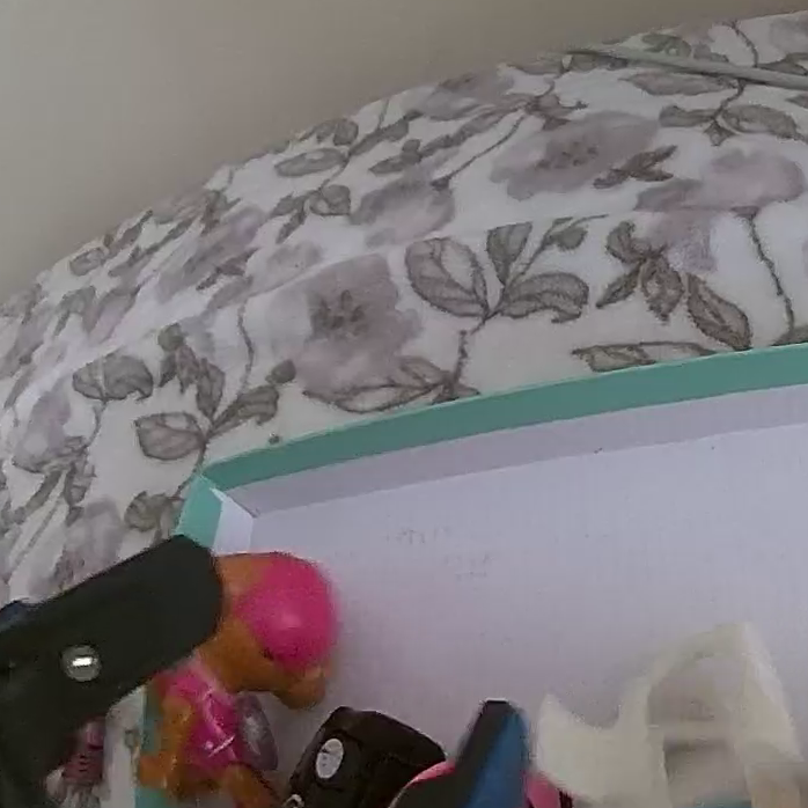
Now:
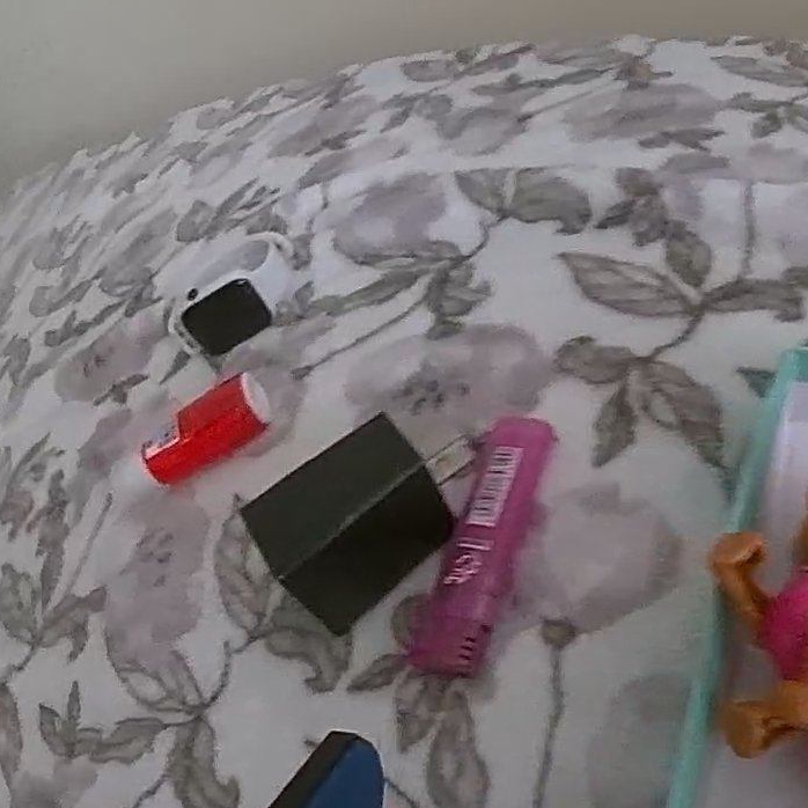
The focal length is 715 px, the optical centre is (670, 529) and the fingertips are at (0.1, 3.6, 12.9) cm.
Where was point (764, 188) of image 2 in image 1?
[255, 301]
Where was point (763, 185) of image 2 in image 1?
[255, 299]
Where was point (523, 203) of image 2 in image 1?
[112, 385]
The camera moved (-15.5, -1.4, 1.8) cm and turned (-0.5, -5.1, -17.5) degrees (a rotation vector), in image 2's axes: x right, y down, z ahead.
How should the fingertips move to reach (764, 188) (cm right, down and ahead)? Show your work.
In image 1: (255, 301)
Lens distortion: too large to triangulate
Estimated depth ~ 25.4 cm
Right of the camera ~ 3.7 cm
Down from the camera ~ -13.3 cm
From the fingertips = (right, down, depth) - fingertips = (3.7, -13.3, 25.4) - (0.1, 3.6, 12.9) = (3.6, -16.9, 12.5) cm
Would the fingertips close on that exact spot? no
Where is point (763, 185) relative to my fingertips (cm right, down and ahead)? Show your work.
In image 1: (255, 299)
Lens distortion: too large to triangulate
Estimated depth ~ 25.5 cm
Right of the camera ~ 3.6 cm
Down from the camera ~ -13.5 cm
From the fingertips = (right, down, depth) - fingertips = (3.6, -13.5, 25.5) - (0.1, 3.6, 12.9) = (3.5, -17.1, 12.6) cm
Would the fingertips close on that exact spot? no
